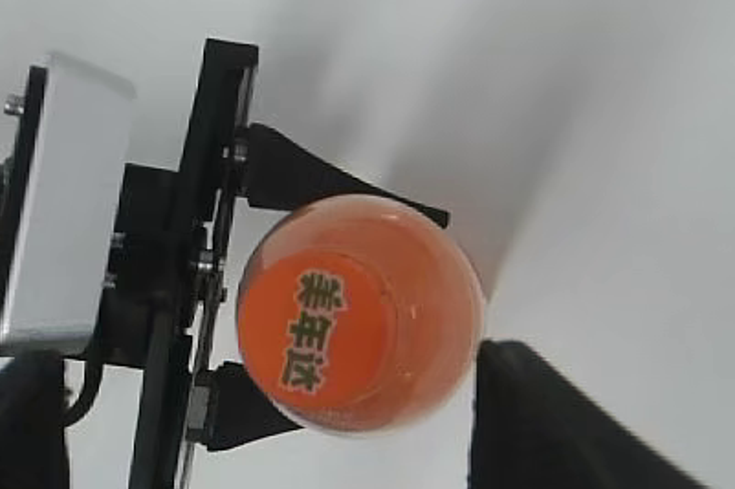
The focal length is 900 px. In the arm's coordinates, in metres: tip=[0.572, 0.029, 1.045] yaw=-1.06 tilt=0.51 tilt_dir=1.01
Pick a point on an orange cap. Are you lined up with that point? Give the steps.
Orange cap: pixel (318, 315)
Spot straight below the gripper: (331, 370)
Gap right in the image: about -0.002 m
Gap up in the image: about 0.010 m
Image right, in the arm's axes = (cos(yaw), sin(yaw)) = (cos(-1.06), sin(-1.06)) = (0.489, -0.872)
Image up, in the arm's axes = (-sin(yaw), cos(yaw)) = (0.872, 0.489)
Move = gap right * image right + gap up * image up = -0.002 * (0.489, -0.872) + 0.010 * (0.872, 0.489) = (0.008, 0.007) m
Goal = tip + move = (0.572, 0.029) + (0.008, 0.007) = (0.580, 0.036) m
Length of the move = sqrt(0.008^2 + 0.007^2) = 0.011 m
Lined up (within 0.02 m)? 0.011 < 0.02, so yes
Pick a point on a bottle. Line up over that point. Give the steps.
Bottle: pixel (358, 295)
Spot straight below the gripper: (331, 370)
Gap right in the image: about 0.005 m
Gap up in the image: about 0.013 m
Image right, in the arm's axes = (cos(yaw), sin(yaw)) = (cos(-1.06), sin(-1.06)) = (0.489, -0.872)
Image up, in the arm's axes = (-sin(yaw), cos(yaw)) = (0.872, 0.489)
Move = gap right * image right + gap up * image up = 0.005 * (0.489, -0.872) + 0.013 * (0.872, 0.489) = (0.014, 0.002) m
Goal = tip + move = (0.572, 0.029) + (0.014, 0.002) = (0.586, 0.031) m
Length of the move = sqrt(0.014^2 + 0.002^2) = 0.014 m
Lined up to begin with (within 0.02 m)? 0.014 < 0.02, so yes
